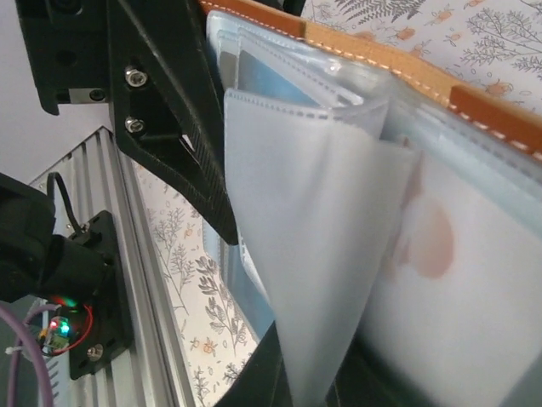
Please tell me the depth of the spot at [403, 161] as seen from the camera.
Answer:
The spot at [403, 161] lies at roughly 6.2 cm from the camera.
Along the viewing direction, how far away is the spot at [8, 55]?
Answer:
Measured from the camera, the spot at [8, 55] is 52.8 cm away.
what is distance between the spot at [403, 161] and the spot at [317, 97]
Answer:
A string stretched from the spot at [403, 161] to the spot at [317, 97] would measure 2.2 cm.
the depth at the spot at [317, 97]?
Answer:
Along the camera's viewing axis, the spot at [317, 97] is 7.2 cm out.
